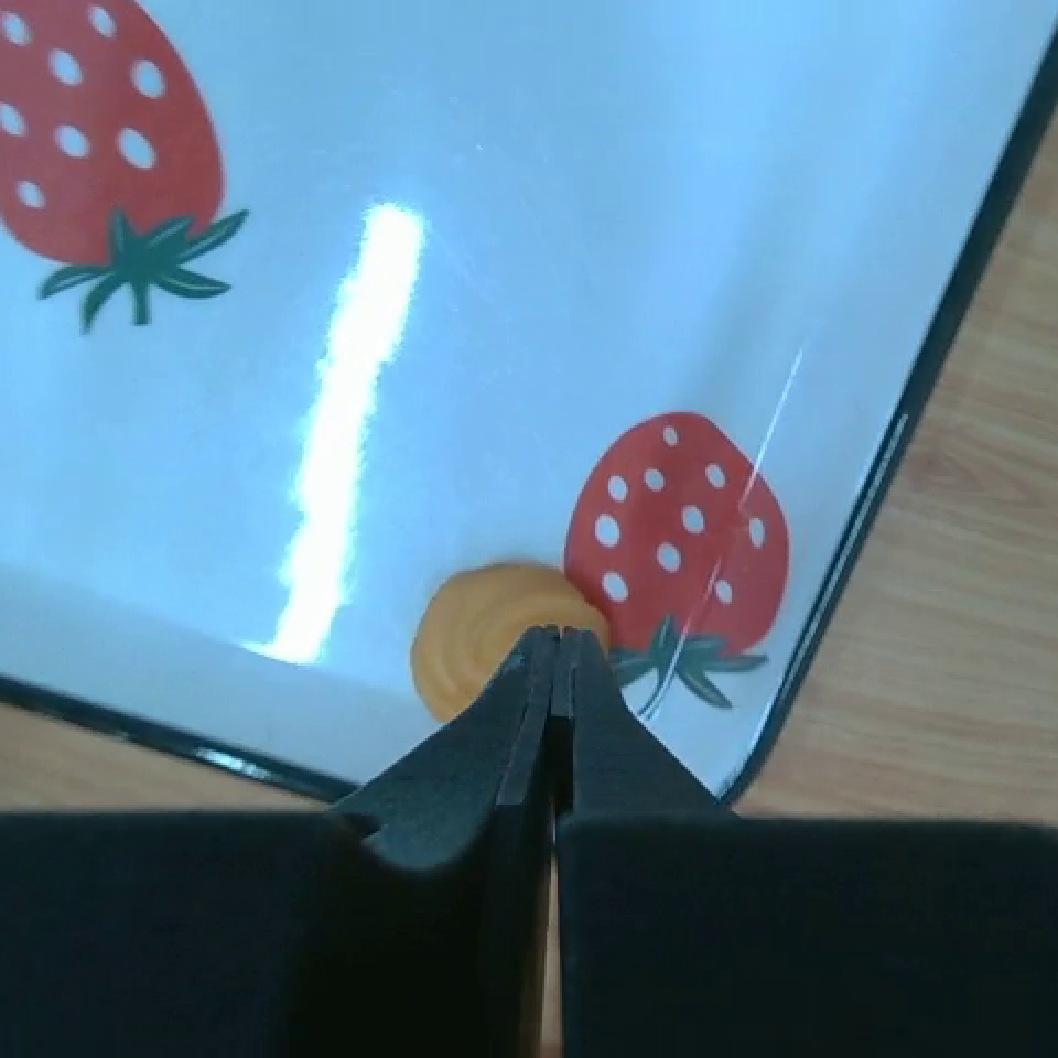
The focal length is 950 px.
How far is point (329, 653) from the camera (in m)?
0.200
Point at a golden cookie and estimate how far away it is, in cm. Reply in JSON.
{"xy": [501, 600], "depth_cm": 19.0}
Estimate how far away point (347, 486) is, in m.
0.188
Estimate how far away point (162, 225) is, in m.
0.173
